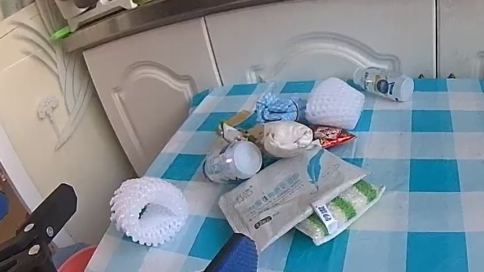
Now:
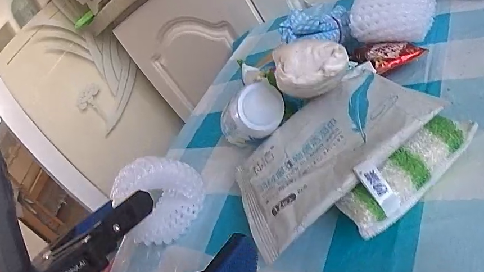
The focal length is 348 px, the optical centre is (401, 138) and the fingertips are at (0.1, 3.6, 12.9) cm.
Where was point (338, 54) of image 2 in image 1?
[308, 134]
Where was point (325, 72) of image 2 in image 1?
[299, 144]
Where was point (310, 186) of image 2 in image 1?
[281, 212]
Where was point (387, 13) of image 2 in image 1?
[332, 106]
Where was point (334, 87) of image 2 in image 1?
[299, 153]
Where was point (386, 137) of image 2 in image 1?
[331, 188]
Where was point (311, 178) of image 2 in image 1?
[281, 208]
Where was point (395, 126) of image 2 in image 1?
[337, 182]
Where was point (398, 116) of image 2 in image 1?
[339, 176]
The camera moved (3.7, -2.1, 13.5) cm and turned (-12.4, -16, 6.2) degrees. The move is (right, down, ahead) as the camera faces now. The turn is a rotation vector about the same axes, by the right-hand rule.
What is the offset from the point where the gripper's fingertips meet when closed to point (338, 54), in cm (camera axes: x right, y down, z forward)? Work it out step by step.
In image 1: (308, 134)
Lens distortion: small
Without the rotation = (308, 134) rotated by (12.4, 16, -6.2) degrees = (403, 63)
Shift in x = 403 - 338 = 65 px
Pixels from centre = 403 - 401 = 2 px
Depth = (focal length × move right - pixels from centre × move ahead) / shift = (348 × 3.7 - 2 × 13.5) / 65 = (1287.6 - 27) / 65 = 1260.6 / 65 = 19.4 cm
Right of the camera = (x - centre x) × depth / focal length = (338 - 401) × 19.4 / 348 = -3.5 cm
Down from the camera = (y - centre y) × depth / focal length = (54 - 138) × 19.4 / 348 = -4.7 cm
Offset = (right, down, depth) - fingertips = (-3.5, -4.7, 19.4) - (0.1, 3.6, 12.9) = (-3.6, -8.3, 6.5) cm
Between the fingers? no
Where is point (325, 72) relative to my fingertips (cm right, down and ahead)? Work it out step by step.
In image 1: (299, 144)
Lens distortion: small
Without the rotation = (299, 144) rotated by (12.4, 16, -6.2) degrees = (395, 74)
Shift in x = 395 - 325 = 70 px
Pixels from centre = 395 - 401 = -6 px
Depth = (focal length × move right - pixels from centre × move ahead) / shift = (348 × 3.7 - (-6) × 13.5) / 70 = (1287.6 - (-81)) / 70 = 1368.6 / 70 = 19.6 cm
Right of the camera = (x - centre x) × depth / focal length = (325 - 401) × 19.6 / 348 = -4.3 cm
Down from the camera = (y - centre y) × depth / focal length = (72 - 138) × 19.6 / 348 = -3.7 cm
Offset = (right, down, depth) - fingertips = (-4.3, -3.7, 19.6) - (0.1, 3.6, 12.9) = (-4.4, -7.3, 6.7) cm
Between the fingers? no
